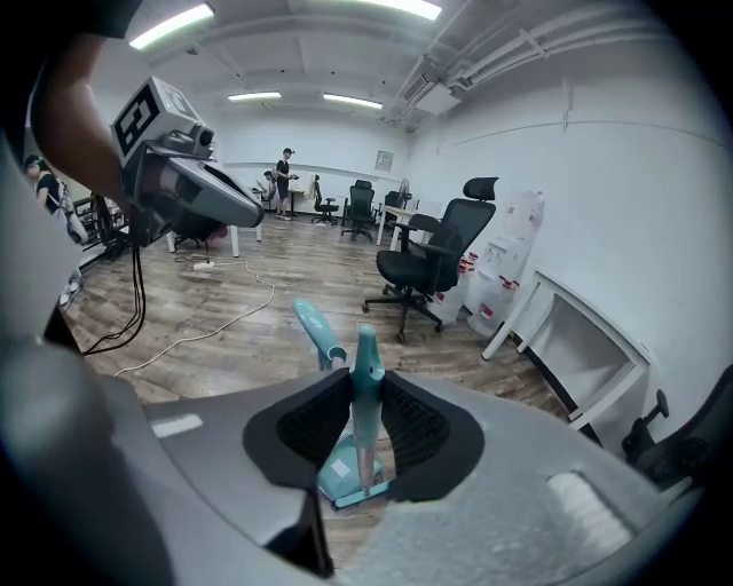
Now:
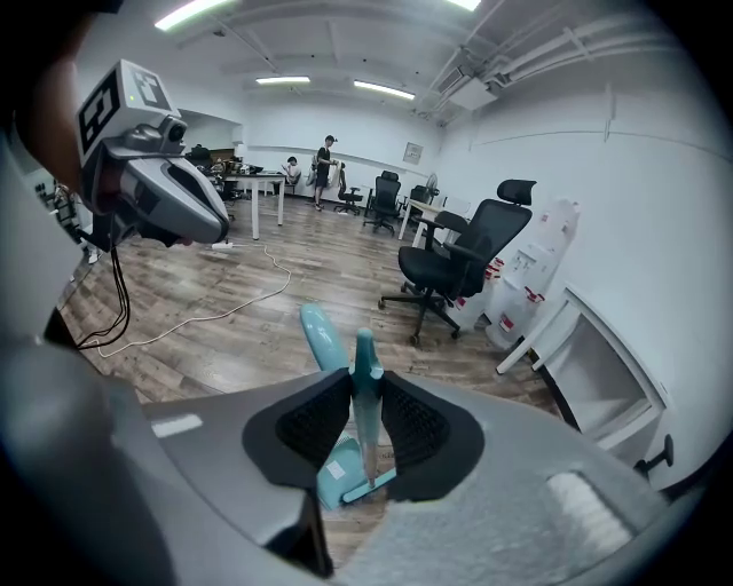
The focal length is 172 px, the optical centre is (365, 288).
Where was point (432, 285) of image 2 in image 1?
[410, 284]
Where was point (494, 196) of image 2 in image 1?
[461, 195]
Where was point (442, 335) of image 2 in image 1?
[426, 330]
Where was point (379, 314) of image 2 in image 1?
[364, 317]
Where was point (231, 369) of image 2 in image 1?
[226, 384]
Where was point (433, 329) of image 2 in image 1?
[417, 325]
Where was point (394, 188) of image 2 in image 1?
[368, 196]
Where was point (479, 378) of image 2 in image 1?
[466, 365]
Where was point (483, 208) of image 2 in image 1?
[452, 207]
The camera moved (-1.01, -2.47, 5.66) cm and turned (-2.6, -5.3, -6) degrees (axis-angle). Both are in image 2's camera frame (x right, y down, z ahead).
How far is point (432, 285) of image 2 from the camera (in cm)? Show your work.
Same point in image 1: (410, 284)
Lens distortion: small
Corrected for the turn = (410, 284) rotated by (2.6, 5.3, 6) degrees = (428, 282)
Parallax in x = 428 - 432 = -4 px, too small to triangulate
Estimated depth: about 94.8 cm
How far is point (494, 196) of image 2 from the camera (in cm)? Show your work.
Same point in image 1: (461, 195)
Lens distortion: too large to triangulate
Estimated depth: about 185.2 cm
